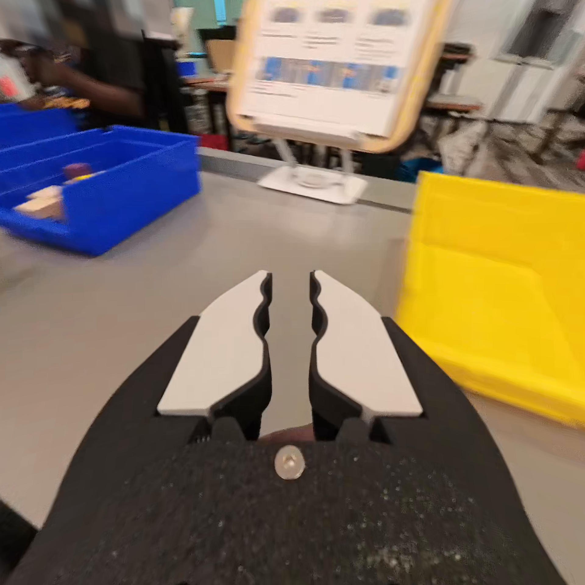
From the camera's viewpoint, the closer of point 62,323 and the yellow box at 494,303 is point 62,323.
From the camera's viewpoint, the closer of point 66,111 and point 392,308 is point 392,308.
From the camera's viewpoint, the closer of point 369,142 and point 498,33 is point 369,142.
